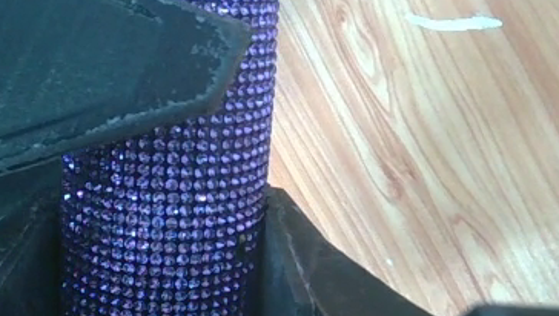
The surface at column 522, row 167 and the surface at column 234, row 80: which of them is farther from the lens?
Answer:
The surface at column 522, row 167.
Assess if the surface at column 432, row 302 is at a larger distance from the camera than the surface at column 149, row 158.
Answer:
Yes.
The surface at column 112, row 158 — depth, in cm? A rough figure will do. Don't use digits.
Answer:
Eleven centimetres.
